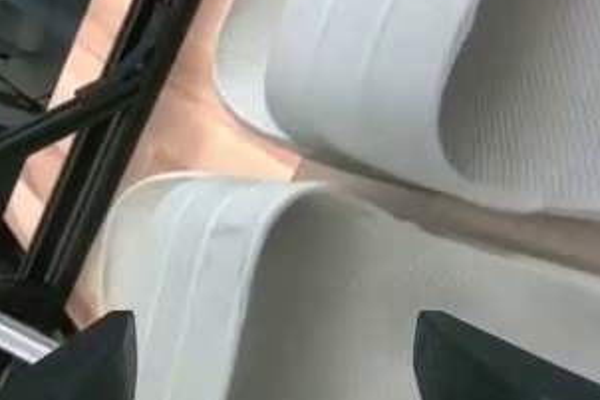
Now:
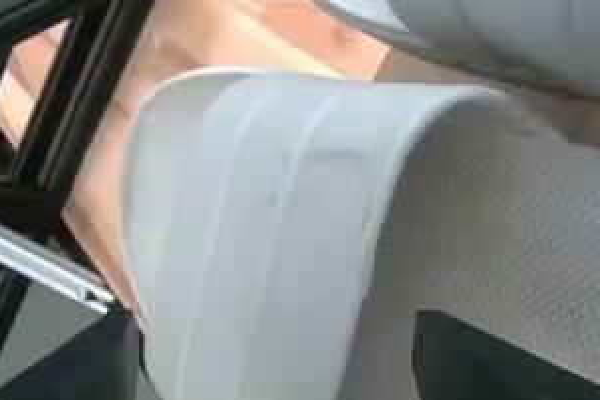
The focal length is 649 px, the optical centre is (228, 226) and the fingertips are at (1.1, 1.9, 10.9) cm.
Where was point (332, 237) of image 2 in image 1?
[222, 290]
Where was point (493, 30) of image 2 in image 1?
[335, 135]
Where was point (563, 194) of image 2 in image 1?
[389, 256]
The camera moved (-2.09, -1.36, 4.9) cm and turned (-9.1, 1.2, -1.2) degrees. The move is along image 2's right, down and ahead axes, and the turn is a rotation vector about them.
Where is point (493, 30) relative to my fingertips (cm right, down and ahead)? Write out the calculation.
In image 1: (335, 135)
Lens distortion: small
With the camera's turn undone = (335, 135) rotated by (9.1, -1.2, 1.2) degrees = (328, 29)
Parallax in x = 328 - 493 = -165 px
Pixels from centre = 328 - 228 = 100 px
Depth = (focal length × move right - pixels from centre × move ahead) / parallax = (649 × (-2.09) - 100 × 4.9) / (-165) = (-1356.41 - 490) / (-165) = -1846.41 / (-165) = 11.2 cm
Right of the camera = (x - centre x) × depth / focal length = (493 - 228) × 11.2 / 649 = 4.6 cm
Down from the camera = (y - centre y) × depth / focal length = (30 - 226) × 11.2 / 649 = -3.4 cm
Offset = (right, down, depth) - fingertips = (4.6, -3.4, 11.2) - (1.1, 1.9, 10.9) = (3.5, -5.3, 0.3) cm
Would the fingertips close on that exact spot? no
